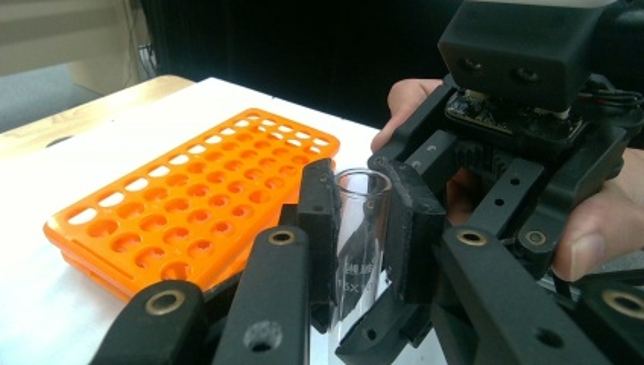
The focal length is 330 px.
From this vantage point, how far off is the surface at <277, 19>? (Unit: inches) Estimated at 44.7 in.
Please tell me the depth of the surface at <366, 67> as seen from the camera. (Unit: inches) 41.1 in from the camera.
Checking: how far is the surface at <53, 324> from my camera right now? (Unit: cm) Around 21.8 cm.
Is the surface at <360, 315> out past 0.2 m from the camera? no
